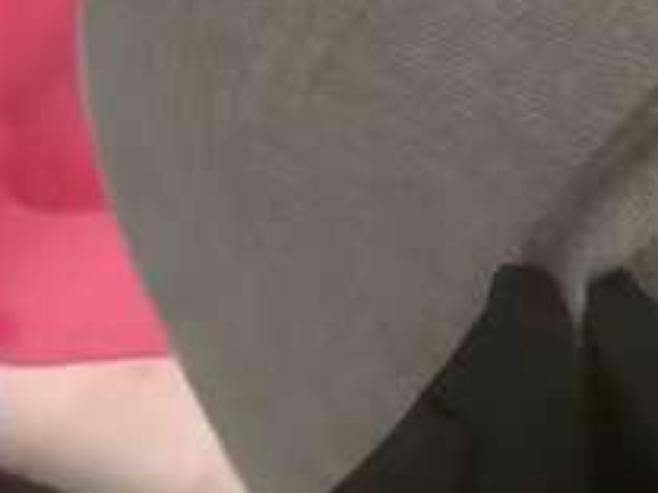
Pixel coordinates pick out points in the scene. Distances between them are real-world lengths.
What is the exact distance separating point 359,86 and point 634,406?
5.5 cm

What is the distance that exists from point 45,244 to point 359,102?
9.24 inches

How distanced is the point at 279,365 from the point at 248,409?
0.01 m

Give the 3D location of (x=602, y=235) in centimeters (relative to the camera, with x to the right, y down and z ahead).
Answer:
(2.7, -0.1, 10.1)

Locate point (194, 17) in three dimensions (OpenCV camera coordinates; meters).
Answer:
(-0.017, -0.030, 0.133)

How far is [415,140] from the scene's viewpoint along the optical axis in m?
0.11

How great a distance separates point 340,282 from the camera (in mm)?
121

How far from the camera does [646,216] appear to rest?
0.10 metres

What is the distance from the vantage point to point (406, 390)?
0.376 feet

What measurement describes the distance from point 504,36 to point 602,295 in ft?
0.10

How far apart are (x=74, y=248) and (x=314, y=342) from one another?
22.4 centimetres

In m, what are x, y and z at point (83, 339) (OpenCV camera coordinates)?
(-0.071, 0.027, 0.323)

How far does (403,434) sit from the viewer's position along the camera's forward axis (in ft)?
0.23

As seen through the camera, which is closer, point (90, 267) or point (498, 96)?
point (498, 96)

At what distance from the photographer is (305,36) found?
0.398 feet

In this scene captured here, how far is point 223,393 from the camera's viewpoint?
0.15m

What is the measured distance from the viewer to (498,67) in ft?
0.35

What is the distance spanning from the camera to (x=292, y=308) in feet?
0.42

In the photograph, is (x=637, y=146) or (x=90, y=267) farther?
(x=90, y=267)
